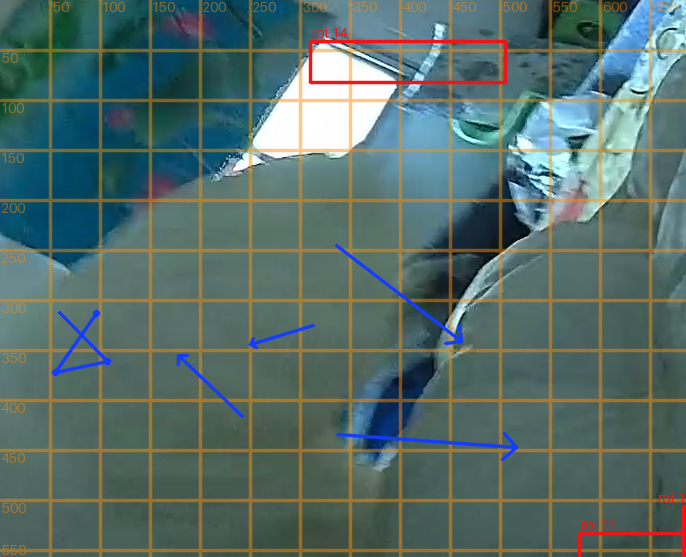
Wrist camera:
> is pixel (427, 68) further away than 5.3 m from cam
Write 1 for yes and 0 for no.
0
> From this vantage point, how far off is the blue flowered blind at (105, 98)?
About 2.62 m
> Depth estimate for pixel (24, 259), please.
About 2.44 m
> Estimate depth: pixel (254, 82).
About 2.67 m
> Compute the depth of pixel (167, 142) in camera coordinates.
About 2.58 m
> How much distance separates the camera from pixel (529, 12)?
About 2.83 m
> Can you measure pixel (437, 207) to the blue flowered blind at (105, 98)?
About 1.22 m
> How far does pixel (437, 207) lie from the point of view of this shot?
About 2.50 m
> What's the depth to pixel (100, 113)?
About 2.60 m
